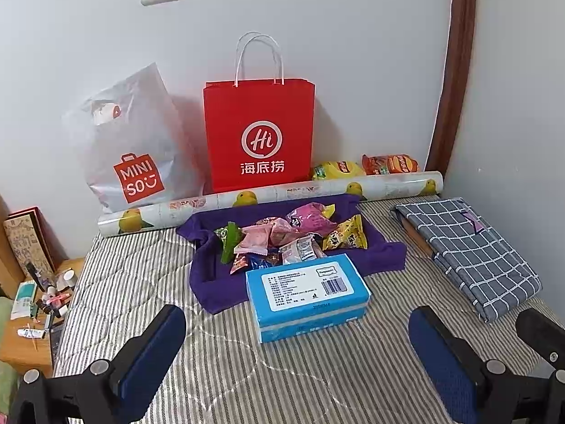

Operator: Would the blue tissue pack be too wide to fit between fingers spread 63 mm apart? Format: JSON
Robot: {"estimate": true}
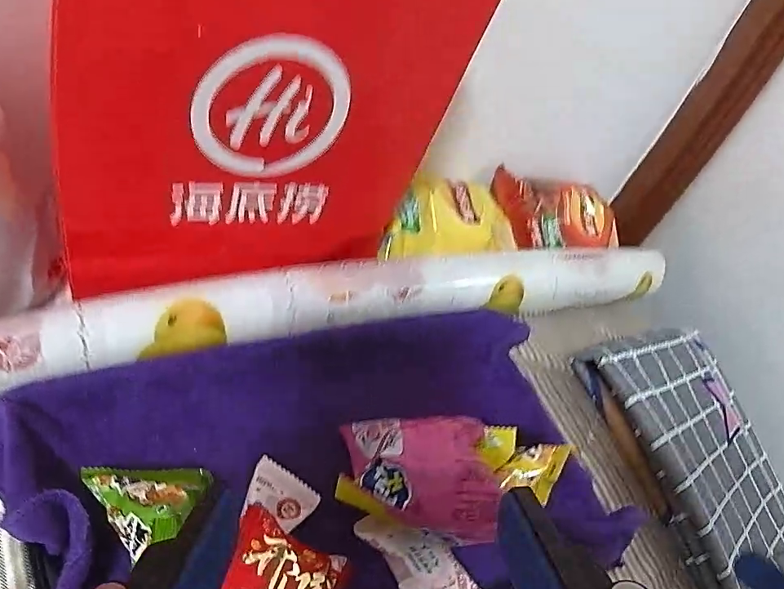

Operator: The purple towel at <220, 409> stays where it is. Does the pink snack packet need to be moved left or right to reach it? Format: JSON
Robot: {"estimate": "left"}
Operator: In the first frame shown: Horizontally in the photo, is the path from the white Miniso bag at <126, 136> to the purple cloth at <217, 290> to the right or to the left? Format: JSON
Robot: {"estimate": "right"}
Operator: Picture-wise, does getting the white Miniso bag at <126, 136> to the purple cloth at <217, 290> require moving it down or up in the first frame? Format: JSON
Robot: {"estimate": "down"}
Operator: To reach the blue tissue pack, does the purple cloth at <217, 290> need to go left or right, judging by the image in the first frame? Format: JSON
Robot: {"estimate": "right"}
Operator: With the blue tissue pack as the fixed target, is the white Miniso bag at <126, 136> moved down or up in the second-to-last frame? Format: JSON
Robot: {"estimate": "down"}
